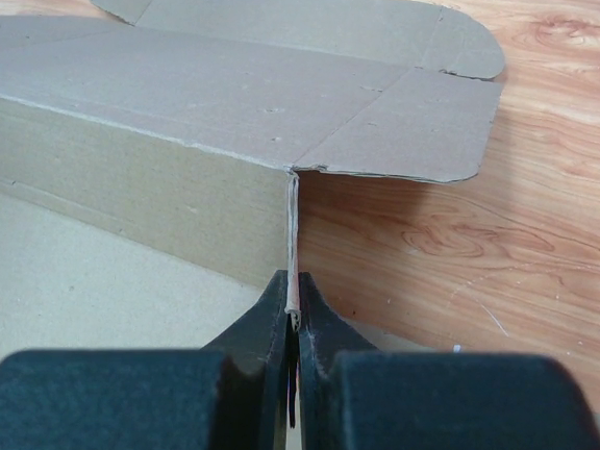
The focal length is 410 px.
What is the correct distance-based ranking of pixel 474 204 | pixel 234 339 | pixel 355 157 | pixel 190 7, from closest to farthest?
pixel 234 339 < pixel 355 157 < pixel 474 204 < pixel 190 7

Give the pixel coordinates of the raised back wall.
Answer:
(133, 178)

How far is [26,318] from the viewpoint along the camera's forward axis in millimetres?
203

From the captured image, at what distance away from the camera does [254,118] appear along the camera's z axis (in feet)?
0.580

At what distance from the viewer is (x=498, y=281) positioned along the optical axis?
22.2 centimetres

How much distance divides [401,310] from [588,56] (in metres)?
0.226

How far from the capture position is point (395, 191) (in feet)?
0.837

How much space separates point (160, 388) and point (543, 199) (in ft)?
0.853

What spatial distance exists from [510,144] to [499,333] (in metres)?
0.123

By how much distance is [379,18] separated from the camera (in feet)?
1.008

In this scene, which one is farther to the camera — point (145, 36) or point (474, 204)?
point (145, 36)

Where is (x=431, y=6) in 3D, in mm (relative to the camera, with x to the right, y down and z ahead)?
(98, -163, 302)

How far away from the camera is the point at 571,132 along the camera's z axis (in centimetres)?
25.6

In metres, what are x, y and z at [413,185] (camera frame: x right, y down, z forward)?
(0.071, -0.024, 0.255)

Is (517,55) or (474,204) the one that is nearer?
(474,204)

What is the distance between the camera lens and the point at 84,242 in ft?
0.695

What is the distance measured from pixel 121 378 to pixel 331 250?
0.701 ft

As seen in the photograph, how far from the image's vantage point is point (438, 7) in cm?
30.1
